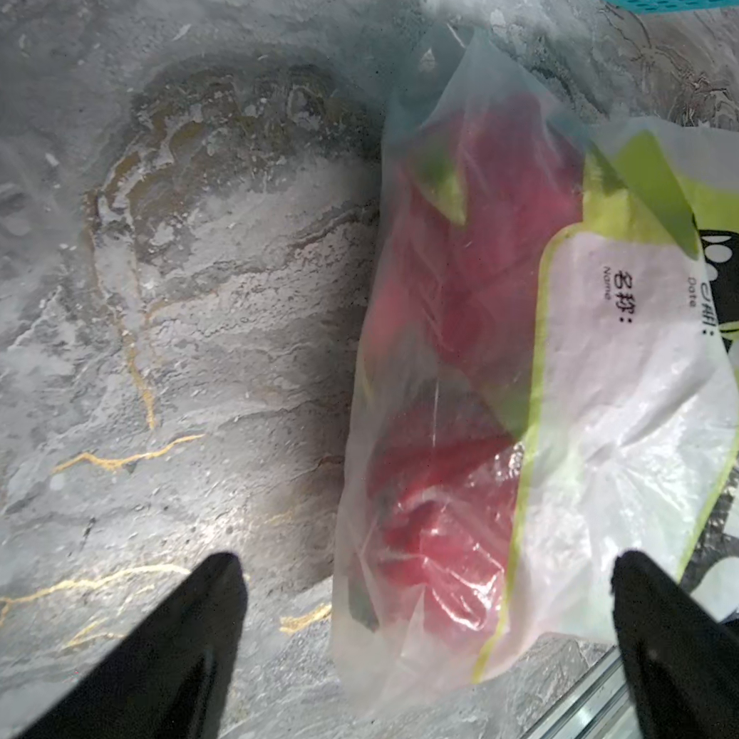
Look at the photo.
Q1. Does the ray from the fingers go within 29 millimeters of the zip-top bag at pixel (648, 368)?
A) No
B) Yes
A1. A) No

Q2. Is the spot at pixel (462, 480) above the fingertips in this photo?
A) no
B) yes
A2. B) yes

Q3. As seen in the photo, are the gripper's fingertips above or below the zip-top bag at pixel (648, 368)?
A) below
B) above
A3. A) below

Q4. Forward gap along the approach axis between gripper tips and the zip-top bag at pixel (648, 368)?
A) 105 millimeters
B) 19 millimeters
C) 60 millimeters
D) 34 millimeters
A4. C) 60 millimeters

